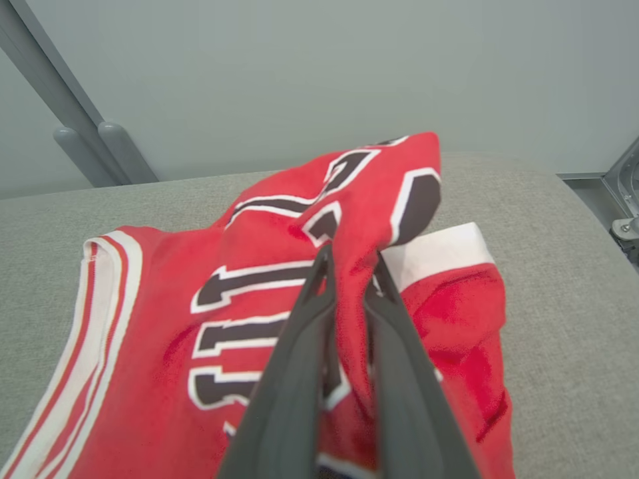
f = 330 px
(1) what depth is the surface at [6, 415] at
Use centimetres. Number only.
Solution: 17.9
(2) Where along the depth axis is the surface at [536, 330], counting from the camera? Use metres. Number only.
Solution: 0.194
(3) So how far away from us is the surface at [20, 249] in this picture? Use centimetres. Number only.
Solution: 25.3
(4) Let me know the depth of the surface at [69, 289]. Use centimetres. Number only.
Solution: 22.7
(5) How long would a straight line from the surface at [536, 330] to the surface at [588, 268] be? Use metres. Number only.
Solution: 0.078
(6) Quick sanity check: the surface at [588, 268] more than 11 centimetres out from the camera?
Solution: yes
